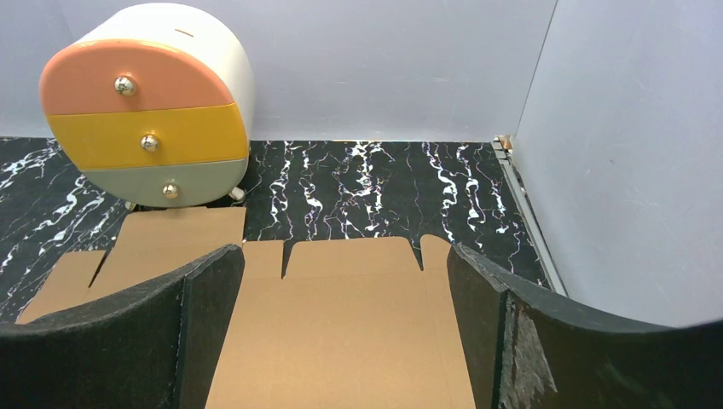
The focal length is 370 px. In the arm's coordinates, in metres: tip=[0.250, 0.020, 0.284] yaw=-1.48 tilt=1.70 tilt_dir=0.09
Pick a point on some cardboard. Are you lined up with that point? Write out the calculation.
Cardboard: at (342, 341)
Going straight down, the gripper lands: below the picture
Gap right in the picture ≈ -0.016 m
Gap up in the picture ≈ 0.106 m
Picture right, in the arm's axes = (cos(yaw), sin(yaw)) = (cos(-1.48), sin(-1.48)) = (0.091, -0.996)
Picture up, in the arm's axes = (-sin(yaw), cos(yaw)) = (0.996, 0.091)
Move = gap right · picture right + gap up · picture up = -0.016 · (0.091, -0.996) + 0.106 · (0.996, 0.091) = (0.104, 0.026) m
New position = tip + move = (0.250, 0.020) + (0.104, 0.026) = (0.354, 0.046) m
Distance to move = √(0.104² + 0.026²) = 0.107 m
Lined up (within 0.02 m)? 0.107 ≥ 0.02, so no
